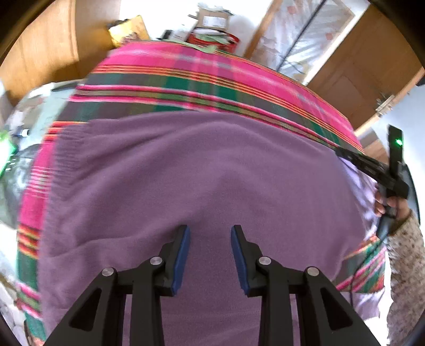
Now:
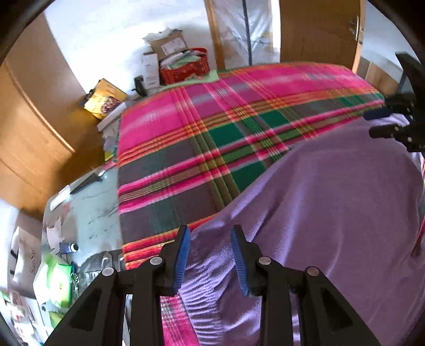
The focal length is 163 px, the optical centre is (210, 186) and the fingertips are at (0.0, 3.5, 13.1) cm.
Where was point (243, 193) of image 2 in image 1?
[137, 114]
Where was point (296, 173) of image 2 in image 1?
[198, 125]
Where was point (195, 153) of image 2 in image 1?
[142, 84]
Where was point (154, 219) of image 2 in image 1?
[82, 111]
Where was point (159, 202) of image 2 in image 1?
[94, 102]
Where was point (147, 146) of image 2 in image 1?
[119, 67]
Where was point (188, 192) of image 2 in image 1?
[116, 103]
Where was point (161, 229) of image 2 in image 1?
[81, 119]
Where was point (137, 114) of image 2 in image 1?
[133, 47]
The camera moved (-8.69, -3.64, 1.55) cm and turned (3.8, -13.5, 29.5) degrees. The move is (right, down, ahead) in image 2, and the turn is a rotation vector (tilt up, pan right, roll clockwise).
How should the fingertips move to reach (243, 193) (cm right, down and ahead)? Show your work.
Match in image 1: (137, 114)
Lens distortion: too large to triangulate
Depth by eye ≈ 14.9 cm
Right of the camera = (x - centre x) * depth / focal length = (243 - 210) * 14.9 / 163 = 3.0 cm
Down from the camera = (y - centre y) * depth / focal length = (193 - 186) * 14.9 / 163 = 0.6 cm
From the fingertips = (right, down, depth) - fingertips = (3.0, 0.6, 14.9) - (0.0, 3.5, 13.1) = (3.0, -2.9, 1.8) cm
Is that point where the fingertips would close? no
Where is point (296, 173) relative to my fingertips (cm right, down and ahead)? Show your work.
Match in image 1: (198, 125)
Lens distortion: too large to triangulate
Depth by eye ≈ 15.1 cm
Right of the camera ≈ 8.8 cm
Down from the camera ≈ -1.3 cm
From the fingertips = (right, down, depth) - fingertips = (8.8, -1.3, 15.1) - (0.0, 3.5, 13.1) = (8.8, -4.8, 2.0) cm
Is that point where the fingertips would close? no
